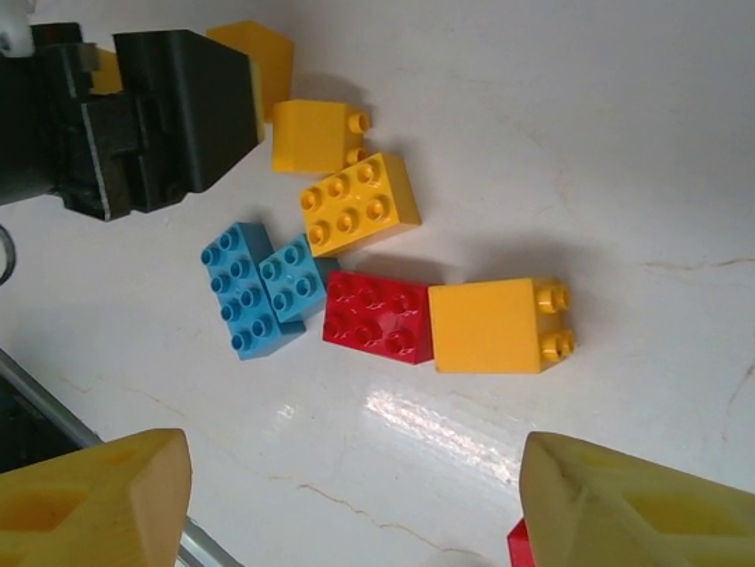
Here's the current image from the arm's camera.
> If the yellow lego seen at (x=492, y=326) and the blue lego seen at (x=231, y=259) were towed in a line straight toward the camera, would the blue lego seen at (x=231, y=259) be in front?
no
> In a per-half count of items, which half's total, left or right, does the yellow lego seen at (x=492, y=326) not add to?
left
> Starting at the middle of the photo, does the path to the yellow lego seen at (x=492, y=326) head away from or towards the right border?
towards
> If a strip of tape covers one side edge of the picture far enough to hide the blue lego seen at (x=231, y=259) but not the yellow brick seen at (x=365, y=203), which edge is it on: left or right?
left
> Would swinging the camera right bring the blue lego seen at (x=231, y=259) closer to the middle of the image?
no
